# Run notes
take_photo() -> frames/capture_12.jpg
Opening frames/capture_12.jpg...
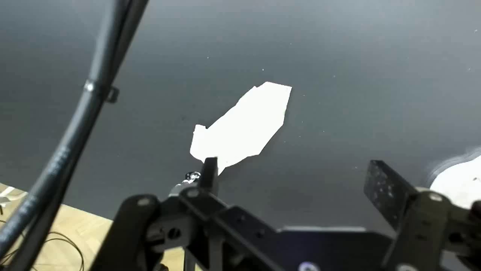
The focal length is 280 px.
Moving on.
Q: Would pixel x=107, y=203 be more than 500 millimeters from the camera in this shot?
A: Yes.
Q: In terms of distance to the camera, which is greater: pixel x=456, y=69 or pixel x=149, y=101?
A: It's pixel x=149, y=101.
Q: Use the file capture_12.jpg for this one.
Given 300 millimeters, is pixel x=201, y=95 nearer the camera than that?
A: No.
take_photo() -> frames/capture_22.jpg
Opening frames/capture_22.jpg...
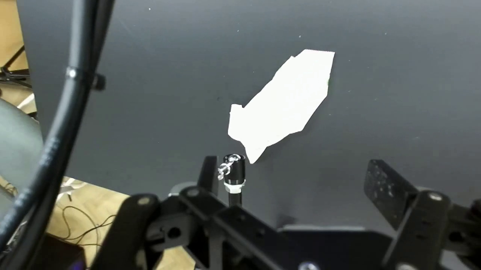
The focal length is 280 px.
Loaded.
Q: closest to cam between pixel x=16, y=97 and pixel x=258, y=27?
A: Pixel x=258, y=27 is closer.
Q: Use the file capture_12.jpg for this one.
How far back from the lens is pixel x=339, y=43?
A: That's 534 millimeters.
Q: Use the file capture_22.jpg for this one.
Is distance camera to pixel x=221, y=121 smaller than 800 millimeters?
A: Yes.
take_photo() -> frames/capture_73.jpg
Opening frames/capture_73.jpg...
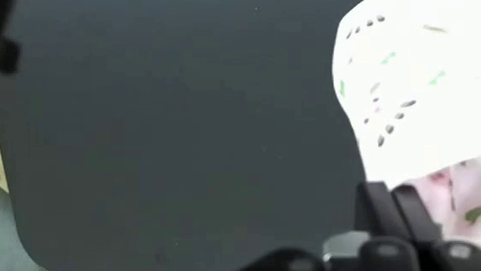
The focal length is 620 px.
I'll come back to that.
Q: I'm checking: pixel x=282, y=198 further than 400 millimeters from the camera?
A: Yes.
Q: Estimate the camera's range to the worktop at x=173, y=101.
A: Its depth is about 659 millimeters.
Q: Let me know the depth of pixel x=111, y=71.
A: It's about 685 millimeters away.
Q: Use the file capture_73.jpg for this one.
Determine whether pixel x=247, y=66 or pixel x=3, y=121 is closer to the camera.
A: pixel x=247, y=66
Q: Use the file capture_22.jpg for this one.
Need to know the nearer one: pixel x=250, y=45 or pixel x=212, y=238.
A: Closer: pixel x=212, y=238
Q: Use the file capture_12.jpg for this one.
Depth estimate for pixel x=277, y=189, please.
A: Roughly 641 millimeters.
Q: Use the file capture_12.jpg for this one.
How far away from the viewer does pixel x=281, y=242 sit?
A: I'd say 80 millimeters.
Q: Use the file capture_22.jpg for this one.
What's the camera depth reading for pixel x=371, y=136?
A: The depth is 537 millimeters.
